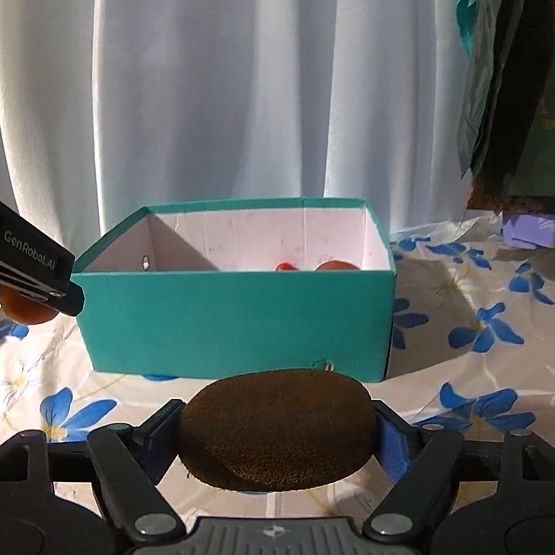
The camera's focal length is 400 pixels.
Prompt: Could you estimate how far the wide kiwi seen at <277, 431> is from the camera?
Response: Approx. 11.0 cm

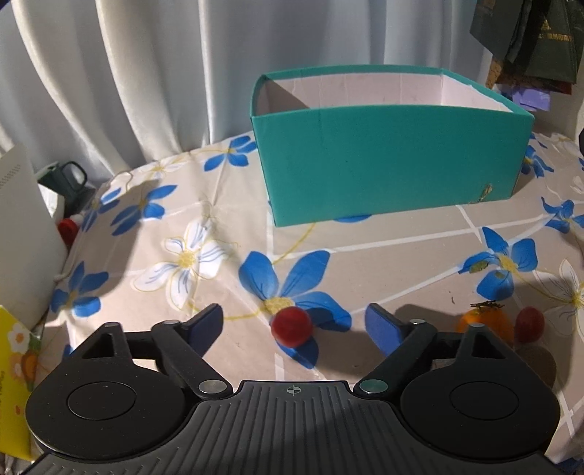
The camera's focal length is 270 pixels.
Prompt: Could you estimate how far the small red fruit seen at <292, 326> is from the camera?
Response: Approx. 16.5 cm

